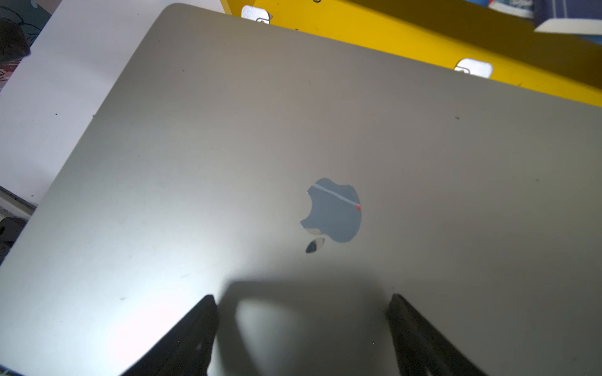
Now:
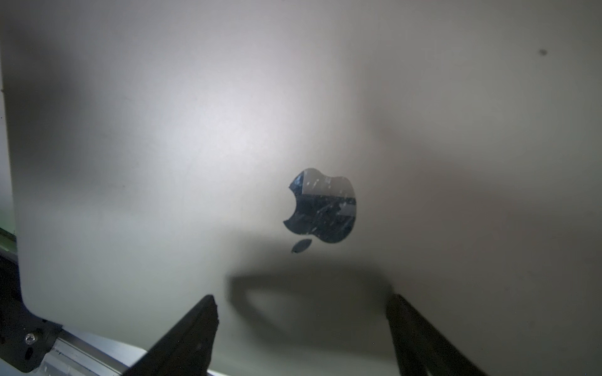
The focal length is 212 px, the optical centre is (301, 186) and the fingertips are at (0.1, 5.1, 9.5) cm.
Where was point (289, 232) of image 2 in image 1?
[305, 232]
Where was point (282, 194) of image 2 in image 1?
[300, 198]
